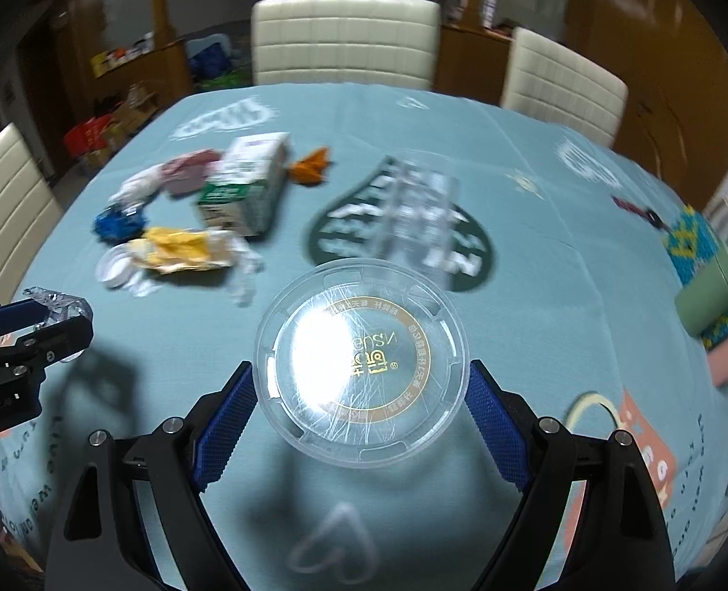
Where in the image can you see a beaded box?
(689, 244)

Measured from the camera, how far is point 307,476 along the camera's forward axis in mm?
128

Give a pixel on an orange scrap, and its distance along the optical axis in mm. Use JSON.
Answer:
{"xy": [311, 168], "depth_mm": 248}

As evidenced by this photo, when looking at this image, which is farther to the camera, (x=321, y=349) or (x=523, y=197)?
(x=523, y=197)

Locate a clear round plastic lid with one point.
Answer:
(361, 367)

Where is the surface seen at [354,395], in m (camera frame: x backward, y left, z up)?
(-0.113, 0.004, -0.040)

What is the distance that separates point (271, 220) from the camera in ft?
0.74

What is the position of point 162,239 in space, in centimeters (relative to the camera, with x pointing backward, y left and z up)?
(-18.3, 15.3, 4.2)

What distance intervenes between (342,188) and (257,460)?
22.4cm

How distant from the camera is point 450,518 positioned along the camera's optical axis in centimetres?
11.7

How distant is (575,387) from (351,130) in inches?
13.93

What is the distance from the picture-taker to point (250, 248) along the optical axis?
20.7cm

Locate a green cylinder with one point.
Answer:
(711, 296)

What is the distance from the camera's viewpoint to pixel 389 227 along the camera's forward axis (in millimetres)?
227

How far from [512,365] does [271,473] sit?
6.17 inches

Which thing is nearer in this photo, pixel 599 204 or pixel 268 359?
pixel 268 359

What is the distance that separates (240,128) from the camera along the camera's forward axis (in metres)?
0.32

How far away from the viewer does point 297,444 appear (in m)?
0.10

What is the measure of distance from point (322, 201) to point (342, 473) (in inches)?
8.05

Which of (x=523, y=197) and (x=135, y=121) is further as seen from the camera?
(x=135, y=121)

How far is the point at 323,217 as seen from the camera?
0.752ft
